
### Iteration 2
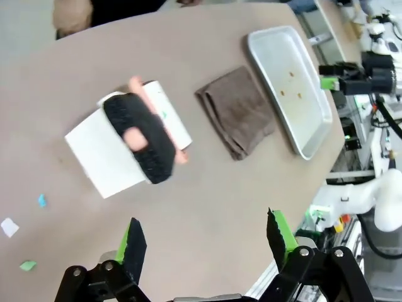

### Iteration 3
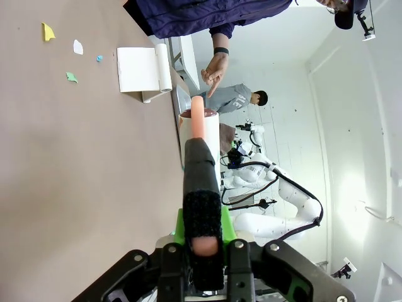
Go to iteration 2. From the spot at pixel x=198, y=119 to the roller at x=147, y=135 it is 23.5cm.
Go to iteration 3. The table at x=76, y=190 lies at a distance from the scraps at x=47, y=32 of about 21.6cm.
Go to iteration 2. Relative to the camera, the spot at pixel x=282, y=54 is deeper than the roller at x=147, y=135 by 43.8cm.
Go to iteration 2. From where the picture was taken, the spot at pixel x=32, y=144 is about 24.7cm away.
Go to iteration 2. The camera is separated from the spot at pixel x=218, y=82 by 42.9cm.
